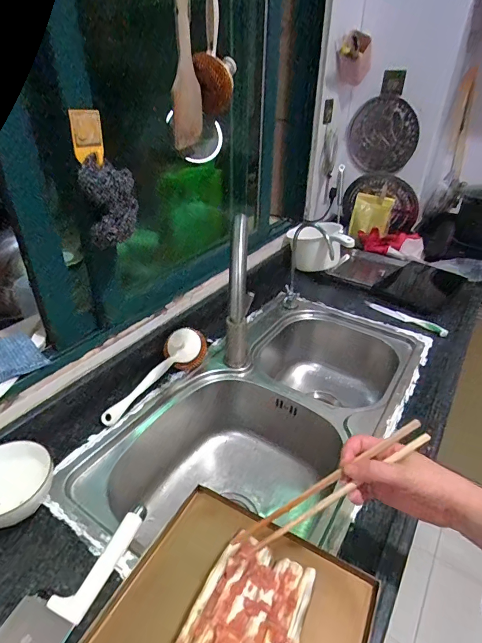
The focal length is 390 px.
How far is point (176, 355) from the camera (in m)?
0.69
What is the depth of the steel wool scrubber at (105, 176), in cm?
57.6
